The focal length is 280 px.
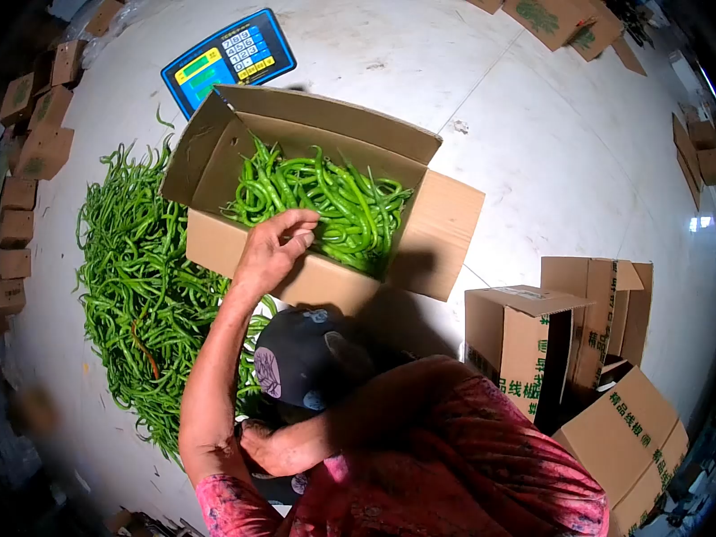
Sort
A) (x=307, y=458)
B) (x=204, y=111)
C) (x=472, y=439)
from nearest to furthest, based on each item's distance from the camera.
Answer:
(x=472, y=439) < (x=307, y=458) < (x=204, y=111)

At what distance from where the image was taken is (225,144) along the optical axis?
1.364 ft

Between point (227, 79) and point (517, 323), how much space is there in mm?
735

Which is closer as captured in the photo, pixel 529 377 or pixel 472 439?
pixel 472 439

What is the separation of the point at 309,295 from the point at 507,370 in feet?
1.414

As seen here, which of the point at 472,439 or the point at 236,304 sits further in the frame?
the point at 236,304

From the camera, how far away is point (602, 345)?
1.398 feet

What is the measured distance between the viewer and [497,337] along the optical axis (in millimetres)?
516

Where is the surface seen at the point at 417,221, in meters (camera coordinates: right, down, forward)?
(0.085, -0.067, 0.385)

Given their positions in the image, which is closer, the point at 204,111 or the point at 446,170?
the point at 204,111

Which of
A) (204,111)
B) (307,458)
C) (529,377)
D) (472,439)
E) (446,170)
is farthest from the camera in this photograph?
(446,170)

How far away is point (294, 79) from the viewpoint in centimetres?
70.3

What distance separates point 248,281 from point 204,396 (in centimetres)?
14.8

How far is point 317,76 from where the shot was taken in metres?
0.700

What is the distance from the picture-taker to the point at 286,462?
0.257 metres

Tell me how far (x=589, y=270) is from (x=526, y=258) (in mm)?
241

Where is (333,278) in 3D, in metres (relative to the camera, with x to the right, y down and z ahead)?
(-0.035, 0.014, 0.398)

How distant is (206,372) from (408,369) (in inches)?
9.45

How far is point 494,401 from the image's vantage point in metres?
0.232

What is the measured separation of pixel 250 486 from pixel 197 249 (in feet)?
1.241

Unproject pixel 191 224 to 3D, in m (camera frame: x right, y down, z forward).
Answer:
(-0.283, -0.076, 0.405)

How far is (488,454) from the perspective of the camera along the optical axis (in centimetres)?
18.1

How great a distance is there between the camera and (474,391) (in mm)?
254
